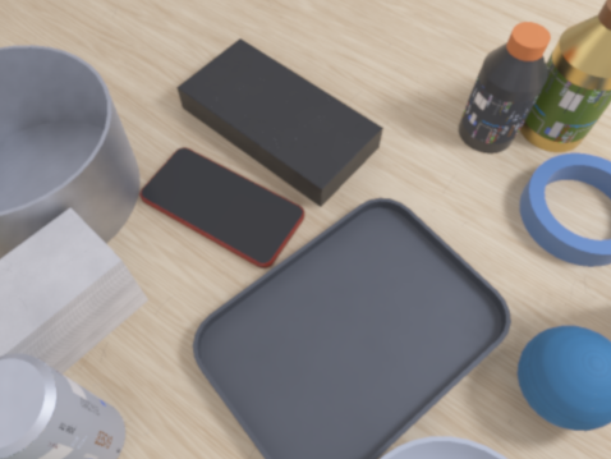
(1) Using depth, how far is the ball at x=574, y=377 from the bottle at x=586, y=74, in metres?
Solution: 0.243 metres
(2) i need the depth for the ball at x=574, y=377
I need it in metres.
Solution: 0.345 metres
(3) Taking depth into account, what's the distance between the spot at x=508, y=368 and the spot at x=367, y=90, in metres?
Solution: 0.302 metres
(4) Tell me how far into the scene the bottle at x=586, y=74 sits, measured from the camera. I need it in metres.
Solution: 0.434 metres
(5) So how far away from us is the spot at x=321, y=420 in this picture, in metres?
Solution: 0.393 metres
